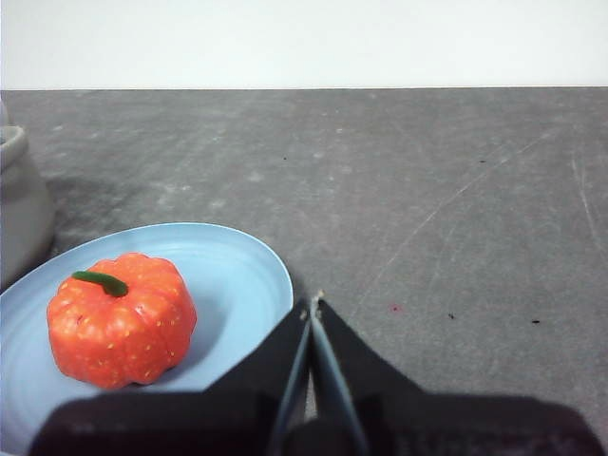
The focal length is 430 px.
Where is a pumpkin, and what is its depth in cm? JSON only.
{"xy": [122, 320], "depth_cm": 22.2}
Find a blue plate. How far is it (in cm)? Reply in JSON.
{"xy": [237, 275], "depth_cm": 32.2}
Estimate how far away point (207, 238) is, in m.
0.345
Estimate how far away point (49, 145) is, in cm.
57.0
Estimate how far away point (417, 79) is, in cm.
70.0
